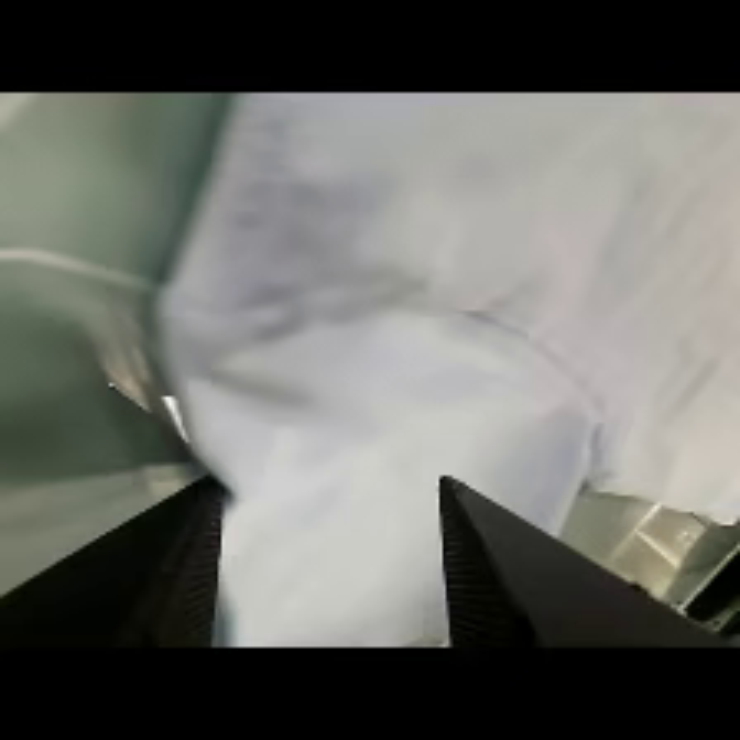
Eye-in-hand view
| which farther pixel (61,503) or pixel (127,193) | Pixel (61,503) |
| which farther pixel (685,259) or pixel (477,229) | Pixel (685,259) |
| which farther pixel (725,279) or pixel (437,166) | Pixel (725,279) |
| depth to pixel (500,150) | 17.3 cm |
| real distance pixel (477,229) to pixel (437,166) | 2.6 cm |
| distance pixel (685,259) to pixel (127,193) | 20.5 cm |
